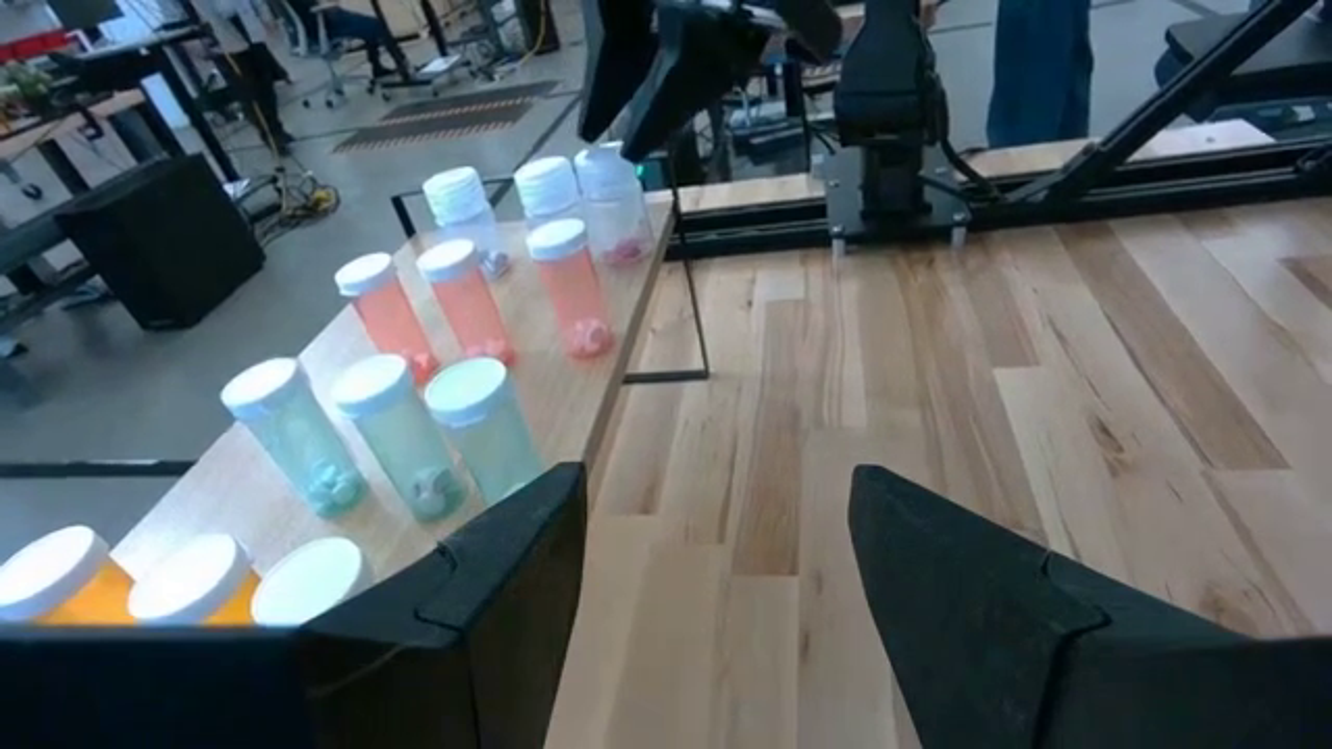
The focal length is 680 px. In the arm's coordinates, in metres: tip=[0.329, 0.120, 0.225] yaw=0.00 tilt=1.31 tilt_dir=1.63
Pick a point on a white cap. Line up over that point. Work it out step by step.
White cap: pixel (321, 573)
Spot straight below the gripper: below the image
Offset right in the image ≈ -0.105 m
Offset up in the image ≈ 0.028 m
Image right, in the arm's axes = (cos(yaw), sin(yaw)) = (cos(0.00), sin(0.00)) = (1.000, 0.000)
Image up, in the arm's axes = (-sin(yaw), cos(yaw)) = (0.000, 1.000)
Move = offset right × image right + offset up × image up = -0.105 × (1.000, 0.000) + 0.028 × (0.000, 1.000) = (-0.105, 0.028) m
Target = tip + move = (0.329, 0.120) + (-0.105, 0.028) = (0.224, 0.148) m
Distance to move = √((-0.105)² + 0.028²) = 0.109 m
Already lined up (within 0.02 m)? 0.109 ≥ 0.02, so no
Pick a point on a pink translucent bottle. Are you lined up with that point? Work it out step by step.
Pink translucent bottle: pixel (556, 240)
Spot straight below the gripper: below the image
Offset right in the image ≈ -0.069 m
Offset up in the image ≈ 0.203 m
Image right, in the arm's axes = (cos(yaw), sin(yaw)) = (cos(0.00), sin(0.00)) = (1.000, 0.000)
Image up, in the arm's axes = (-sin(yaw), cos(yaw)) = (0.000, 1.000)
Move = offset right × image right + offset up × image up = -0.069 × (1.000, 0.000) + 0.203 × (0.000, 1.000) = (-0.069, 0.203) m
Target = tip + move = (0.329, 0.120) + (-0.069, 0.203) = (0.260, 0.323) m
Distance to move = √((-0.069)² + 0.203²) = 0.214 m
Lined up (within 0.02 m)? 0.214 ≥ 0.02, so no
